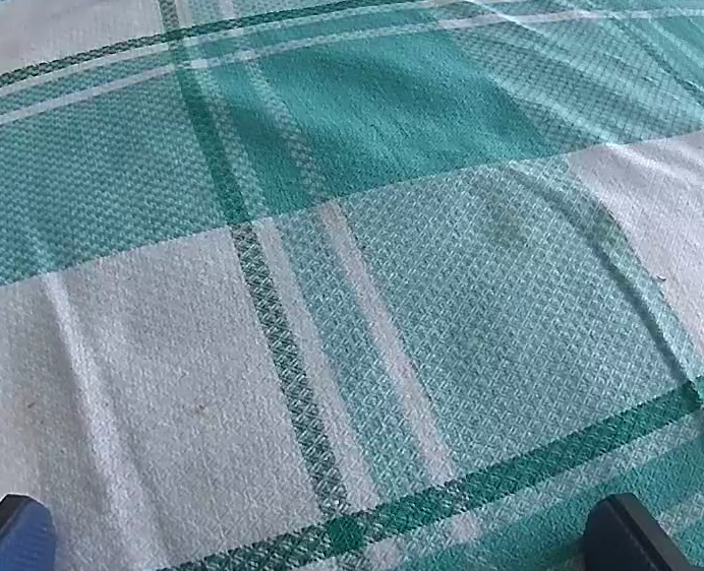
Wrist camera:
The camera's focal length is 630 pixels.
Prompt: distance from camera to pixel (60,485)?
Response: Roughly 0.108m from the viewpoint.

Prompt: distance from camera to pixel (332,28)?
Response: Roughly 0.205m from the viewpoint.

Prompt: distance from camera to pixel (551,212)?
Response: Roughly 0.156m from the viewpoint.

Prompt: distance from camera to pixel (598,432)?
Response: Roughly 0.120m from the viewpoint.

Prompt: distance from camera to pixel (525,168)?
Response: Roughly 0.166m from the viewpoint.

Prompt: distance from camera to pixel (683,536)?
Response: Roughly 0.106m from the viewpoint.

